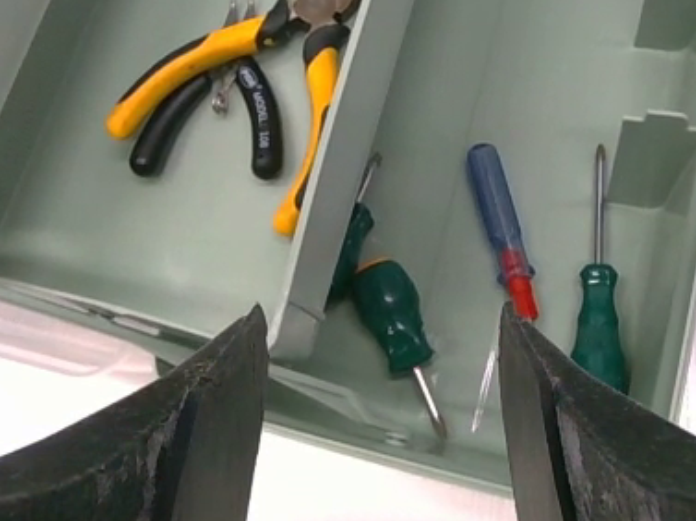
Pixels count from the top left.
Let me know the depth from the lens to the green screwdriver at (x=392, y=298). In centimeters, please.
Approximately 38 cm.
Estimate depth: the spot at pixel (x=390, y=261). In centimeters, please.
The camera is 39 cm from the spot at pixel (x=390, y=261).
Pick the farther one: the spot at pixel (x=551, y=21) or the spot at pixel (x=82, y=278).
I think the spot at pixel (x=551, y=21).
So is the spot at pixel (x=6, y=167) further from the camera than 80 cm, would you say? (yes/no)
no
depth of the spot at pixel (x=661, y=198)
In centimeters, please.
That's 36 cm.
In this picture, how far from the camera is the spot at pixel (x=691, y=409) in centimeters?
Somewhere near 35 cm.
